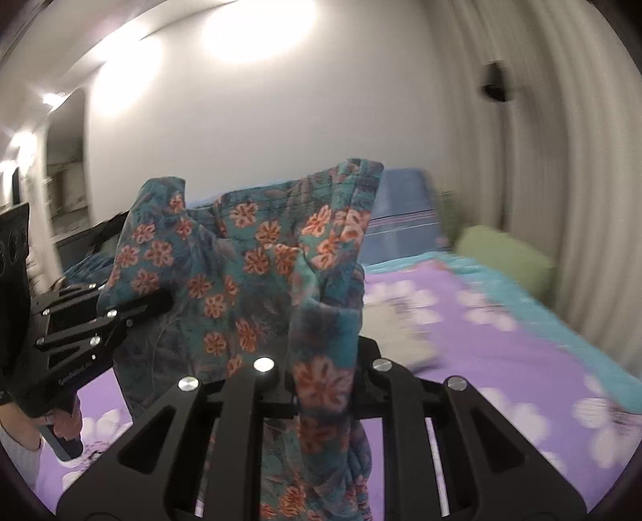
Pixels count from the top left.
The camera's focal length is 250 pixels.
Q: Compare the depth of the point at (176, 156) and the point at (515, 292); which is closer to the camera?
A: point at (515, 292)
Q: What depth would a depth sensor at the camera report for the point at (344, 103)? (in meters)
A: 1.22
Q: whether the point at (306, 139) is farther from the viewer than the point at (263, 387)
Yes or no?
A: Yes
